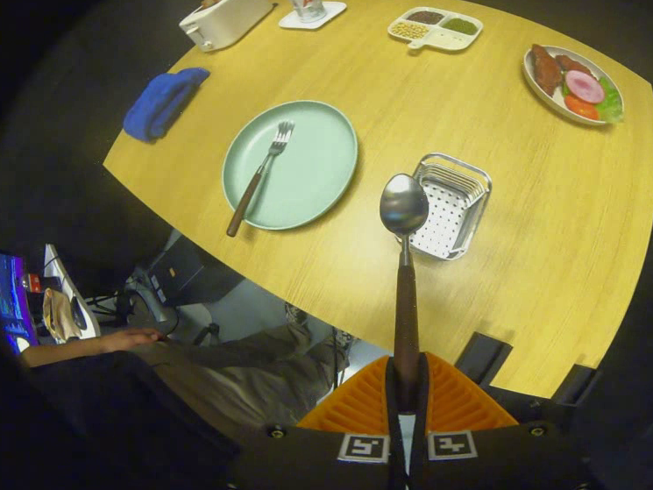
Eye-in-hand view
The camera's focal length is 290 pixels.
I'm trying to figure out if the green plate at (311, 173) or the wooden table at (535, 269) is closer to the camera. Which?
The wooden table
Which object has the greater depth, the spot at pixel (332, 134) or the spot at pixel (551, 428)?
The spot at pixel (332, 134)
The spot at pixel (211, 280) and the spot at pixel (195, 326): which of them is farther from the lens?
The spot at pixel (195, 326)
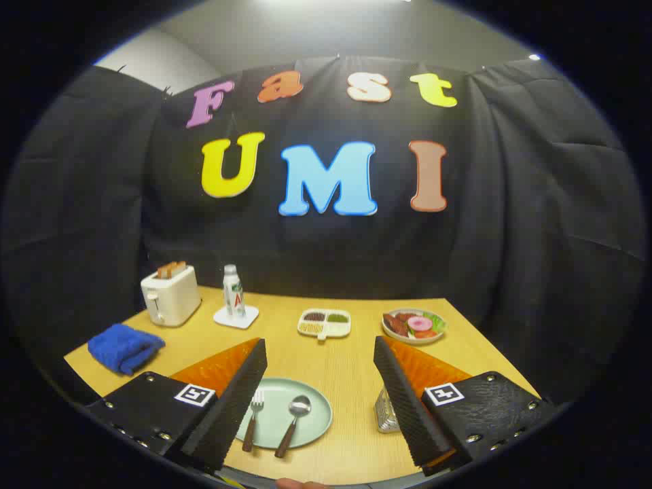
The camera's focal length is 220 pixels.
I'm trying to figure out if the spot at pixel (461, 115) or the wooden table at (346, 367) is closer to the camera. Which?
The wooden table at (346, 367)
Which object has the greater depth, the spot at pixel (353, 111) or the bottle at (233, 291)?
The spot at pixel (353, 111)
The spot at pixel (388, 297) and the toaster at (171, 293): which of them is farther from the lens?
The spot at pixel (388, 297)
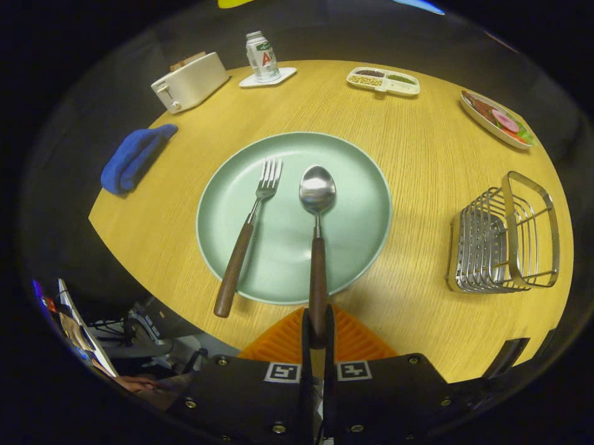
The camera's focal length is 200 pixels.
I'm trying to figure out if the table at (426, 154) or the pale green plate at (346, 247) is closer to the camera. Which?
The pale green plate
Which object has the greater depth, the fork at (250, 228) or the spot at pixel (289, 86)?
The spot at pixel (289, 86)
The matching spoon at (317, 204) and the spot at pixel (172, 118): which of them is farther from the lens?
The spot at pixel (172, 118)
